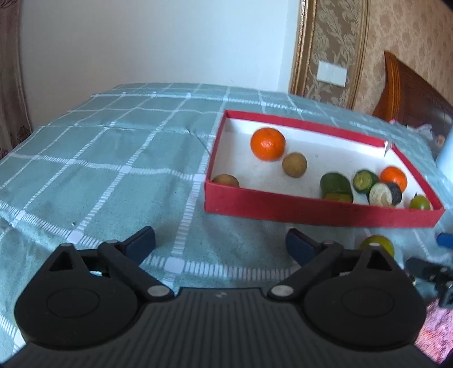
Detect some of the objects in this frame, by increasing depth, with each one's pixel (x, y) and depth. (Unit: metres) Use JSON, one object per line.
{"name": "green round fruit", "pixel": [373, 241], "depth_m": 0.129}
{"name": "brown round fruit", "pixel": [223, 179], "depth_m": 0.180}
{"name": "green cucumber piece", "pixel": [333, 182], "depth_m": 0.182}
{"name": "red and white box", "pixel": [237, 183], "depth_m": 0.184}
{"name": "green cucumber piece", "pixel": [363, 180], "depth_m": 0.213}
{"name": "brown round fruit", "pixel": [294, 164], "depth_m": 0.221}
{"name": "white wall switch", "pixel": [328, 73], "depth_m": 0.769}

